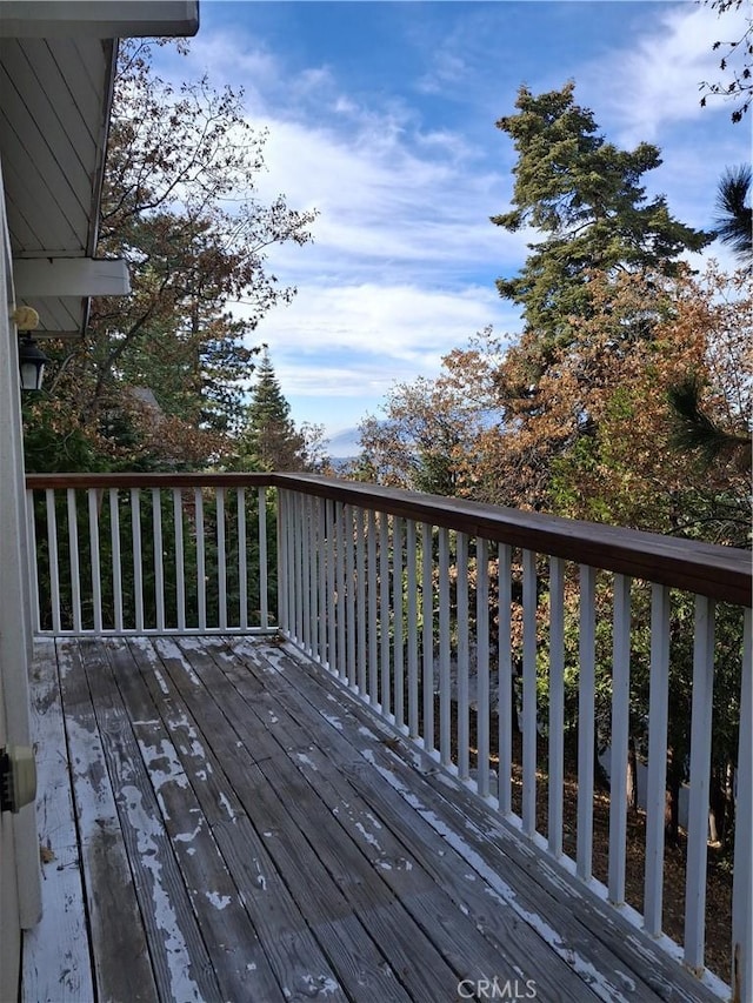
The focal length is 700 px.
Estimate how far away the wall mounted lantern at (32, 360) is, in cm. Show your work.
Edges: (29, 334), (29, 393)
Physical size ≈ 32.6 cm
Size in the image = 393 - 334 = 59 px
Distance from the camera = focal length · physical size / size in the image = 700 · 32.6 / 59 = 386.8 cm
